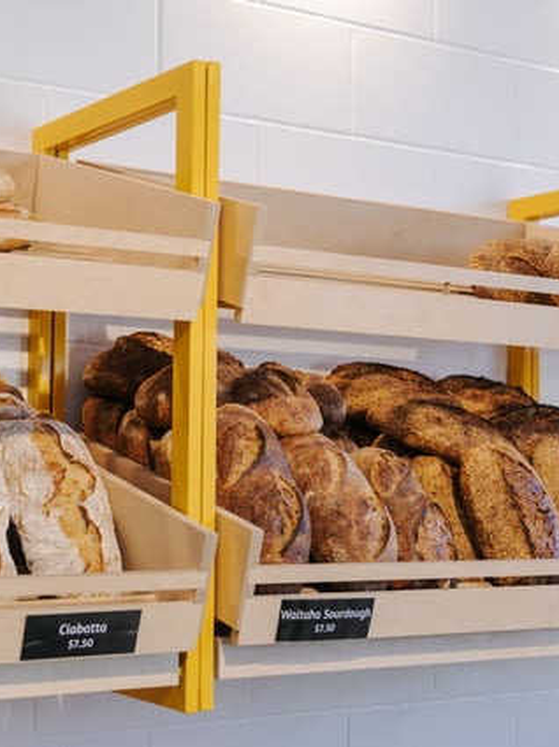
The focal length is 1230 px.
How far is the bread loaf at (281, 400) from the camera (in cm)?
174.4
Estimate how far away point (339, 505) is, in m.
1.61
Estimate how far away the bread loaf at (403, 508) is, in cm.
170.0
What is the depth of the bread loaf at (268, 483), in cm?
156.9
